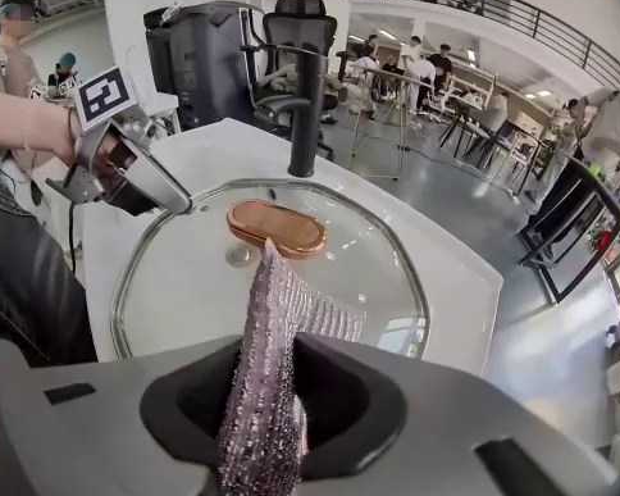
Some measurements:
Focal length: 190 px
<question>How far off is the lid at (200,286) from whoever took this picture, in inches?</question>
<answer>6.8 inches</answer>
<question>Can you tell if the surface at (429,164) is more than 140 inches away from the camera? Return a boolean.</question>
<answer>False</answer>
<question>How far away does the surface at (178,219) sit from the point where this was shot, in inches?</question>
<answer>8.1 inches</answer>
